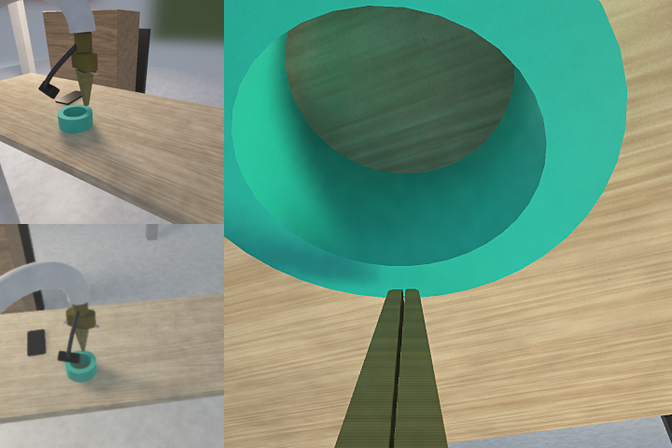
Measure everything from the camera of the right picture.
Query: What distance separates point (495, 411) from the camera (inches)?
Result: approx. 14.0 in
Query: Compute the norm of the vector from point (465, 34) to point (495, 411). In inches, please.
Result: approx. 13.0 in
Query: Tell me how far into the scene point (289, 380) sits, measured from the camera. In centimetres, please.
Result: approx. 29.4 cm
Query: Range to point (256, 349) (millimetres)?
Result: approx. 258 mm
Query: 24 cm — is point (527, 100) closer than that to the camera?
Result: yes
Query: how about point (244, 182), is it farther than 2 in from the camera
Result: yes
